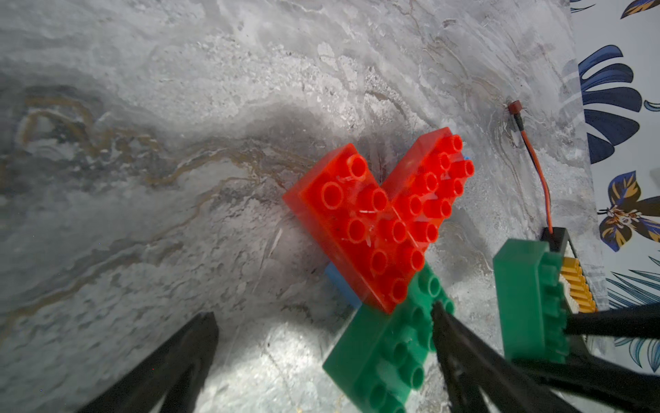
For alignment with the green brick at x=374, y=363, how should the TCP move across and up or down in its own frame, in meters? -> The offset is 0.019 m right and 0.008 m down.
